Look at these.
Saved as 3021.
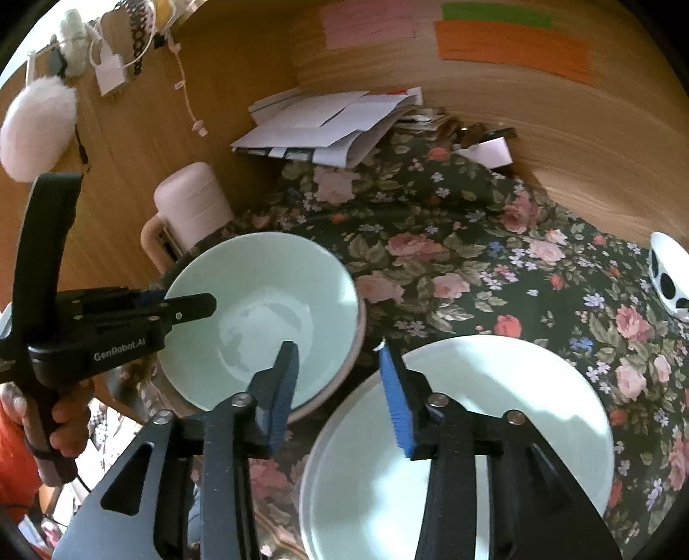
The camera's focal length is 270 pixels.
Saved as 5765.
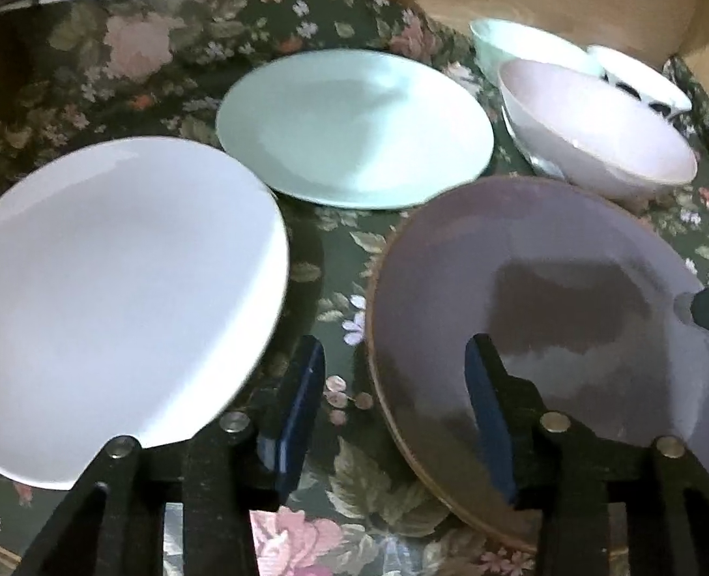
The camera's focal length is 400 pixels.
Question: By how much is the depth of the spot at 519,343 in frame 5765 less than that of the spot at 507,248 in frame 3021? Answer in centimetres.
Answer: 7.8cm.

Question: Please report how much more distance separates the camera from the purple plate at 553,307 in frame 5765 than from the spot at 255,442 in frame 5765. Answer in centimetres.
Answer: Approximately 9.8cm.

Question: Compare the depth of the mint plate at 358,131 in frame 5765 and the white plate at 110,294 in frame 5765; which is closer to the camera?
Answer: The white plate.

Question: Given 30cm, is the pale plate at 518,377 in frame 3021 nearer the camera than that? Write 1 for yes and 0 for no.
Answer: 1

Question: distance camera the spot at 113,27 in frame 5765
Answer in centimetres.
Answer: Approximately 19.6cm.

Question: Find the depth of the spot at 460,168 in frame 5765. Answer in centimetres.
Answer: Approximately 22.4cm.

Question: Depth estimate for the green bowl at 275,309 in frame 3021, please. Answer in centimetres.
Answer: Approximately 20.8cm.

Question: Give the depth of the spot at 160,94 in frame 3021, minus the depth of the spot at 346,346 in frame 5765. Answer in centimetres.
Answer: 5.4cm.

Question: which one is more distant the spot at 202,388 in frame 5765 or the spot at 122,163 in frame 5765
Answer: The spot at 122,163 in frame 5765.

